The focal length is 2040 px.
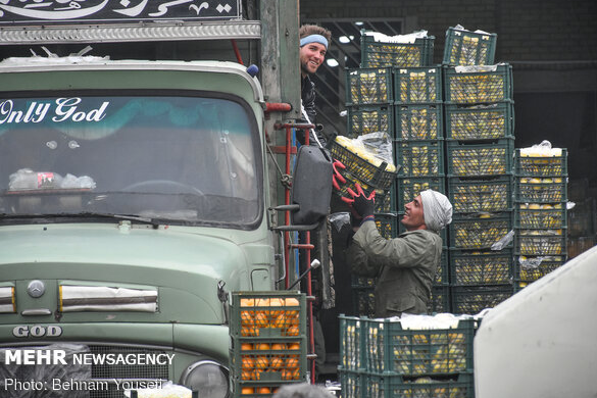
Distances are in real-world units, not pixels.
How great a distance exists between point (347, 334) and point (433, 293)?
8.32 m

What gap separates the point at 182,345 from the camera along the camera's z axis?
10306mm

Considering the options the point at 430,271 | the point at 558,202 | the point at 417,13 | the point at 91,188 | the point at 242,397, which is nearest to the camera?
the point at 242,397

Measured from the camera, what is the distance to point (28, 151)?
39.4 feet

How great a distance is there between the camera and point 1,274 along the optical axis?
33.9 feet

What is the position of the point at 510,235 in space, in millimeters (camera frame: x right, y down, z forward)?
(2037, 348, 19593)

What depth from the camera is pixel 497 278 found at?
1958 cm

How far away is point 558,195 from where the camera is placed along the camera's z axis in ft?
63.8

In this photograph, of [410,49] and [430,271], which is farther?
[410,49]

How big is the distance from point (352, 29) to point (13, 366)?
22971mm

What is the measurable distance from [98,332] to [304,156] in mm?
2498

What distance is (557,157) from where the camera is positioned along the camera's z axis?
1939cm

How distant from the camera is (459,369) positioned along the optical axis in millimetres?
10579

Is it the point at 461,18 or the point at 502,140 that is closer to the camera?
the point at 502,140

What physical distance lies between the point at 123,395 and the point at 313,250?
616 centimetres

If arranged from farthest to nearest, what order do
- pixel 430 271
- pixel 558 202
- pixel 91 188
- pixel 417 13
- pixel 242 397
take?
pixel 417 13 → pixel 558 202 → pixel 430 271 → pixel 91 188 → pixel 242 397

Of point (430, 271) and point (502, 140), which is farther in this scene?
point (502, 140)

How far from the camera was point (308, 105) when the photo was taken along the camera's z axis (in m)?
17.5

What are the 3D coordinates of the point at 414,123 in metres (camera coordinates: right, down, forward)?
(1.11, -0.72, 19.48)

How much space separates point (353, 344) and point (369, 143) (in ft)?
23.8

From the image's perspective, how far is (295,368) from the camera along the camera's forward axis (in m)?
10.1

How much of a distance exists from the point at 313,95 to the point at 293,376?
777 cm

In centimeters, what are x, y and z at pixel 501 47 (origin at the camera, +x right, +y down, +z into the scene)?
(327, -244, 3284)
